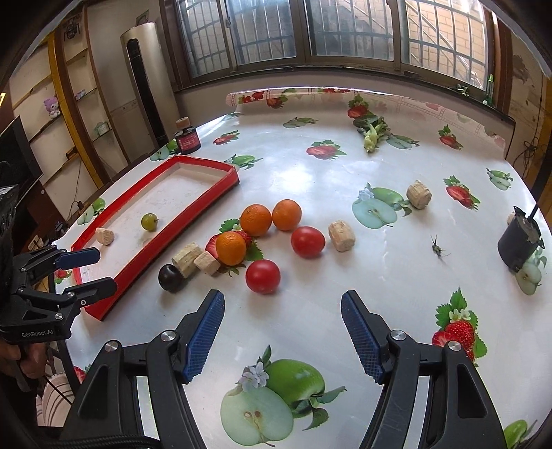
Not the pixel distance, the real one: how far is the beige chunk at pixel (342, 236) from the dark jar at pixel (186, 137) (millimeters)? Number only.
441
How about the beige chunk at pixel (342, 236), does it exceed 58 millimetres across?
no
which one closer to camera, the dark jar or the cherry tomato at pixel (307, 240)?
cherry tomato
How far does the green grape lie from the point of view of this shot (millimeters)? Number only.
267
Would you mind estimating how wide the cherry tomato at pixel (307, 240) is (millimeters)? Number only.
33
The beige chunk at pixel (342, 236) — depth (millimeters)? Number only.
206
